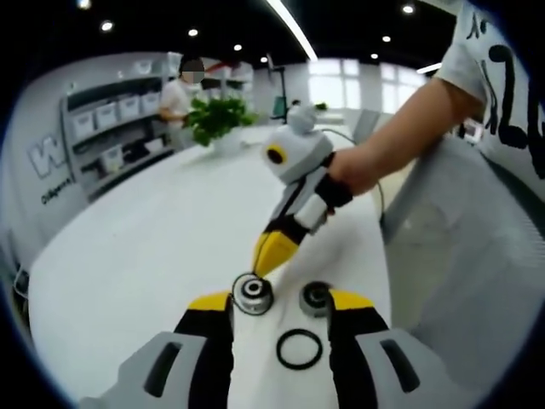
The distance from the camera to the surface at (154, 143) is 1.988 meters.
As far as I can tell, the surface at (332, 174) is 0.199 meters from the camera.
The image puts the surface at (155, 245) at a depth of 0.290 meters.
